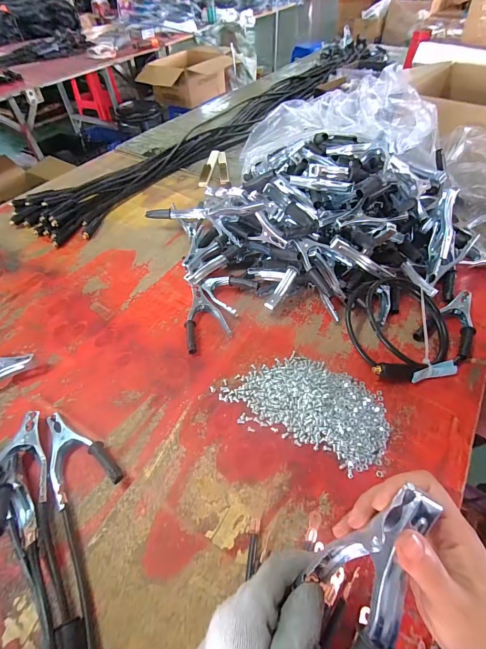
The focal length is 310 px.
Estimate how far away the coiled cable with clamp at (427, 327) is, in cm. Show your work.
Edge pixels: (346, 329), (475, 330)
Real size ≈ 22.1 cm
Apparent size = √((475 − 346)² + (330 − 329)²) = 129 px
Distance from the camera = focal length × real size ÷ apparent size = 310 × 22.1 ÷ 129 = 53.1 cm
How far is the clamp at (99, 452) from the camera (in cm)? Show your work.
Edge pixels: (54, 412), (61, 511)
Real size ≈ 13.8 cm
Apparent size = √((61 − 54)² + (511 − 412)²) = 99 px
Distance from the camera = focal length × real size ÷ apparent size = 310 × 13.8 ÷ 99 = 43.2 cm
